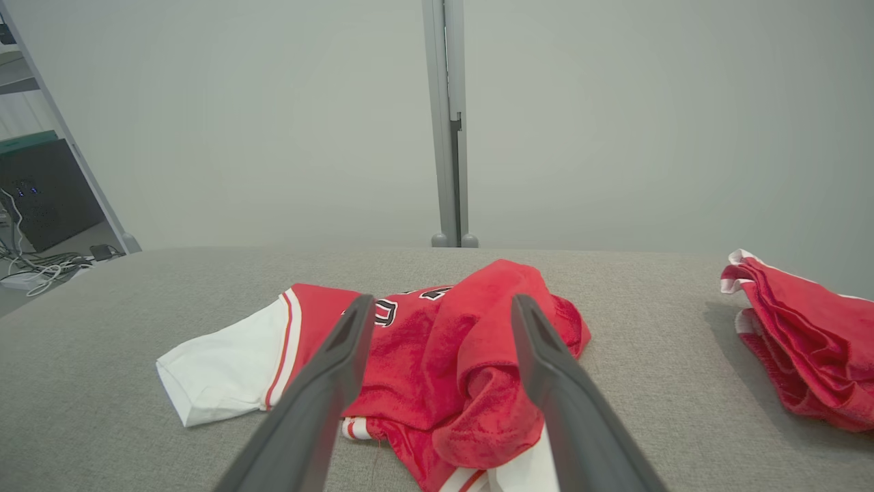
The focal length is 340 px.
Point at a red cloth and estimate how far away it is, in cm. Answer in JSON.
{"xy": [444, 404], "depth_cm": 21.7}
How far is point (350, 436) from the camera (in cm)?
21.8
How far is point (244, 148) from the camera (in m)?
0.793
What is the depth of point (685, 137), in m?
0.601
